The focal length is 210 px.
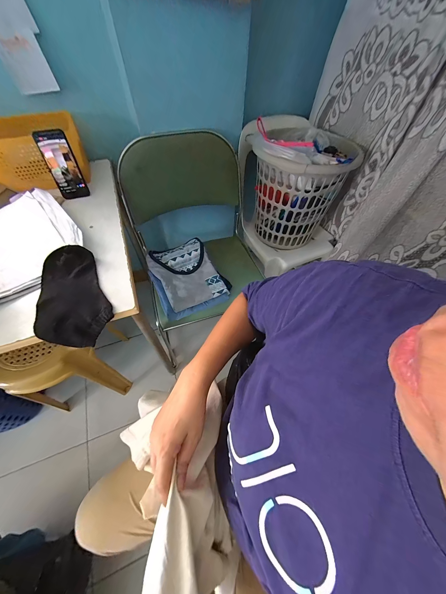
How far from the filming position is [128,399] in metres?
0.936

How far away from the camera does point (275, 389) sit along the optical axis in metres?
0.241

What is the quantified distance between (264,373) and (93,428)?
100.8cm

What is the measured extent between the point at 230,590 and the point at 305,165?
1.018 metres

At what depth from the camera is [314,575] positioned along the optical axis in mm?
180

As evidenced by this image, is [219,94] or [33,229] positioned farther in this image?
[219,94]

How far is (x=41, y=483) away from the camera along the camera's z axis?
721mm

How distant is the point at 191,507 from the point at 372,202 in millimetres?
948

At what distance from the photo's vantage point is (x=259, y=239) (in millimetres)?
972

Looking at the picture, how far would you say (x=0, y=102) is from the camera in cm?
59.6

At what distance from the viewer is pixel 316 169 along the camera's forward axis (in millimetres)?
641

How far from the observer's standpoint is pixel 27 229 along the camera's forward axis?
1.767ft

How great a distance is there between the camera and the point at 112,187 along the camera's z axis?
2.227ft

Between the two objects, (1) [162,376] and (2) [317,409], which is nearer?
(2) [317,409]

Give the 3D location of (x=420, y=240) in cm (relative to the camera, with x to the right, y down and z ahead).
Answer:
(63.4, -18.2, 68.0)

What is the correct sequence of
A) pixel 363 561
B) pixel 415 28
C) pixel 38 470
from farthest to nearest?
pixel 38 470
pixel 415 28
pixel 363 561

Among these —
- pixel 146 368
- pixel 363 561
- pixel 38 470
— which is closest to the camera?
pixel 363 561

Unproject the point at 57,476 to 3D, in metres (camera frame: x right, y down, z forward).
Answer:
(-0.591, 0.643, 0.757)

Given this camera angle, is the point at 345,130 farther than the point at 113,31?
Yes

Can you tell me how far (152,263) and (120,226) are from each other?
0.638 ft

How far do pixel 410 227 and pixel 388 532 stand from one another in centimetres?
86.2

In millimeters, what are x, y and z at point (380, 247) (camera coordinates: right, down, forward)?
(614, -192, 825)

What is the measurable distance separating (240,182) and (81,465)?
4.254ft
